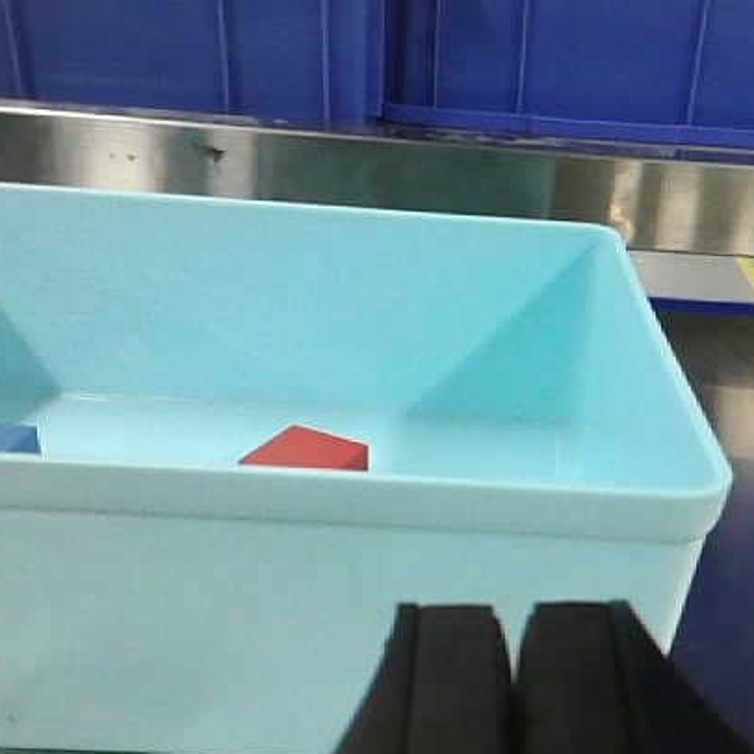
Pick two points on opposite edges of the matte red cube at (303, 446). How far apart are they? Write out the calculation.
Physical span ≈ 3.9 cm
Endpoints: (261, 445), (369, 450)
Span in the image = sqrt((369 - 261)^2 + (450 - 445)^2) = 108 px
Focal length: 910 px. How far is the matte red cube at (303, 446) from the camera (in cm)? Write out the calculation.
Depth = focal length * physical span / span in the image = 910 * 3.9 / 108 = 32.9 cm
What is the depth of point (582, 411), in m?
0.432
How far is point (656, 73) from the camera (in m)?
0.747
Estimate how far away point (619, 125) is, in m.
0.732
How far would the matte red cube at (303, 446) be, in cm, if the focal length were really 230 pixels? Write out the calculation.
Depth = focal length * physical span / span in the image = 230 * 3.9 / 108 = 8.3 cm
